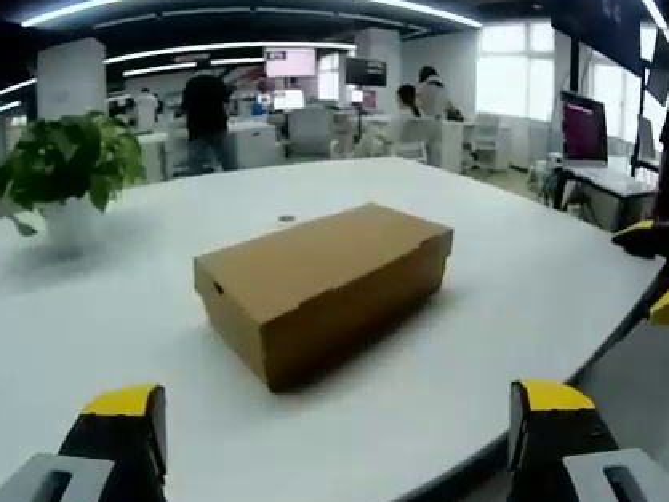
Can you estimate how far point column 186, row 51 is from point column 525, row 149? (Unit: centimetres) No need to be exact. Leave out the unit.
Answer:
618
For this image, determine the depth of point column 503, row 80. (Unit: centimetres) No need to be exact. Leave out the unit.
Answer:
458
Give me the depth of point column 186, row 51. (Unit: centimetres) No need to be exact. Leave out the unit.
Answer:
508
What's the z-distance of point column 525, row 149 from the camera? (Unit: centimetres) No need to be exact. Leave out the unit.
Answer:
450
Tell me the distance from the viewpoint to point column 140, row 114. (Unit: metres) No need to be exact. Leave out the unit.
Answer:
4.58
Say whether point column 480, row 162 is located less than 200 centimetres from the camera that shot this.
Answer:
no
